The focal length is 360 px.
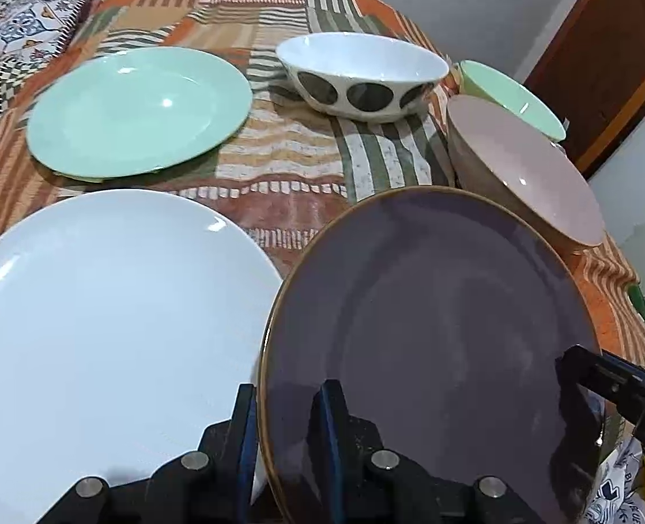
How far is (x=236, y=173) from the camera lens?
215 mm

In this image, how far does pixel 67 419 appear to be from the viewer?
0.114 m

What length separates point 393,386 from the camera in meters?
0.132

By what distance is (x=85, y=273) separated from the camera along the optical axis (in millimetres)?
153

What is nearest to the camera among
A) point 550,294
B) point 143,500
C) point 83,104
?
point 143,500

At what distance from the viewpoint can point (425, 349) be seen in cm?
14.4

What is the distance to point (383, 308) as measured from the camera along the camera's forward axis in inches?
5.65

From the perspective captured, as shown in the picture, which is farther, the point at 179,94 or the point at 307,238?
the point at 179,94

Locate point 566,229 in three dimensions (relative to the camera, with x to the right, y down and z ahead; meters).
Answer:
(0.193, -0.031, 0.231)

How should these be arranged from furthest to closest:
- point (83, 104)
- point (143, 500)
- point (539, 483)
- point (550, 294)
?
point (83, 104), point (550, 294), point (539, 483), point (143, 500)

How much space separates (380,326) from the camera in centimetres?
14.0

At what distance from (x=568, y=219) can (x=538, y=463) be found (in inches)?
7.78

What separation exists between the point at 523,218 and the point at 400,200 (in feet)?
0.301

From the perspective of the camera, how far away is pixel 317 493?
97mm

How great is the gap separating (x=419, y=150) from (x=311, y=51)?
0.144 m

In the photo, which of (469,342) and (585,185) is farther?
(585,185)

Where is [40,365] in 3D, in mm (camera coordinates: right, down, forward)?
(-132, 45, 122)

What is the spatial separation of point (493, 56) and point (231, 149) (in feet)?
7.434

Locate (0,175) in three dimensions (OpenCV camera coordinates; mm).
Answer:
(-272, -87, 204)

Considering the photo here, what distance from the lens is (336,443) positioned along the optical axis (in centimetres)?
8.2

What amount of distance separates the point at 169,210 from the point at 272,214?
0.059 meters

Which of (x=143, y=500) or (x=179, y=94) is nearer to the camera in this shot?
(x=143, y=500)

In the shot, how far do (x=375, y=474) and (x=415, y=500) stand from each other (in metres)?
0.012
